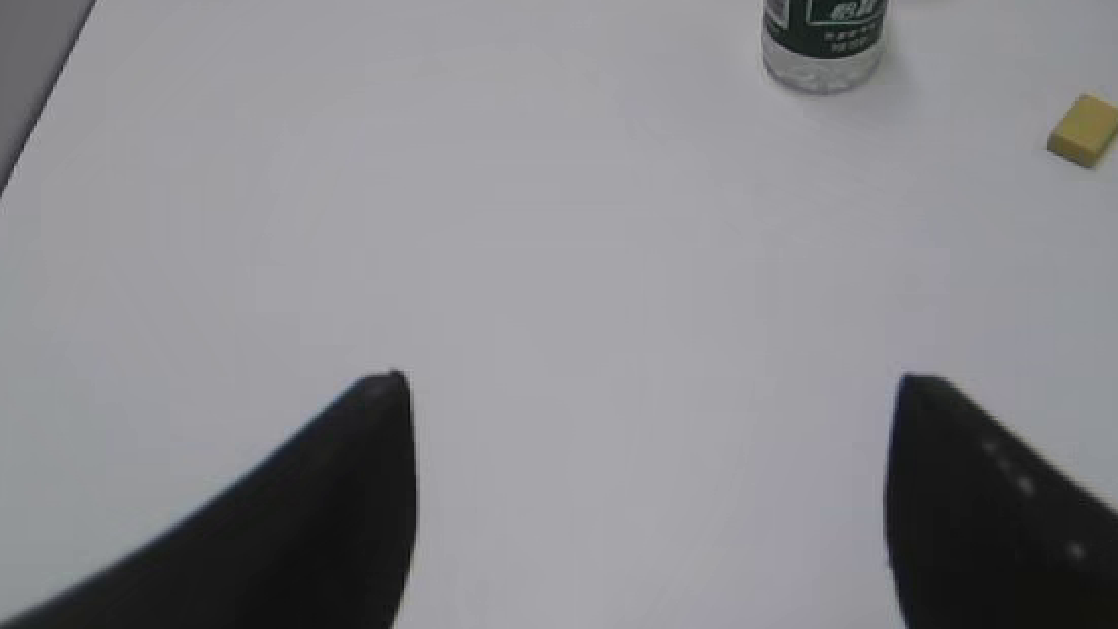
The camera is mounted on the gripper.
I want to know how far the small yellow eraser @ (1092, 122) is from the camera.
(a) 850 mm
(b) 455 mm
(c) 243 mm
b
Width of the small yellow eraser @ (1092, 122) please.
23 mm
